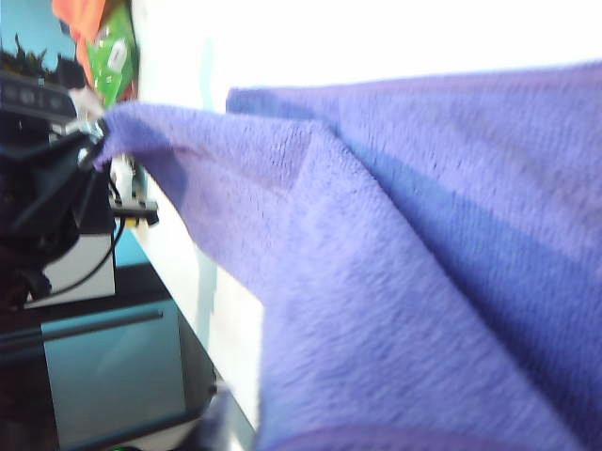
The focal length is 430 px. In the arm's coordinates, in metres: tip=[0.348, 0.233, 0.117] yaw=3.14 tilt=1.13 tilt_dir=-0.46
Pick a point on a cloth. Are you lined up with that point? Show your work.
Cloth: pixel (423, 281)
Spot straight below the gripper: (392, 360)
Gap right in the image ≈ -0.013 m (measured parallel to the ground, though from here the point appears right of the landing spot)
Gap up in the image ≈ 0.016 m
Image right, in the arm's axes = (cos(yaw), sin(yaw)) = (cos(3.14), sin(3.14)) = (-1.000, 0.002)
Image up, in the arm's axes = (-sin(yaw), cos(yaw)) = (-0.002, -1.000)
Move = gap right × image right + gap up × image up = -0.013 × (-1.000, 0.002) + 0.016 × (-0.002, -1.000) = (0.013, -0.016) m
Goal = tip + move = (0.348, 0.233) + (0.013, -0.016) = (0.361, 0.217) m
Length of the move = √(0.013² + (-0.016)²) = 0.021 m
Lined up (within 0.02 m)? 0.021 ≥ 0.02, so no
